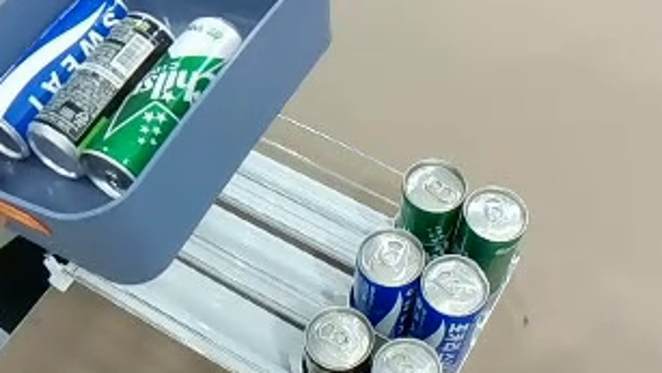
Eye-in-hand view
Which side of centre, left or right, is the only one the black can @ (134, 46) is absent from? Right
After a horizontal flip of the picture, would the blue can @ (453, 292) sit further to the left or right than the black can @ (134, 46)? Left
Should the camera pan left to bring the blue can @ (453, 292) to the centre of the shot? No
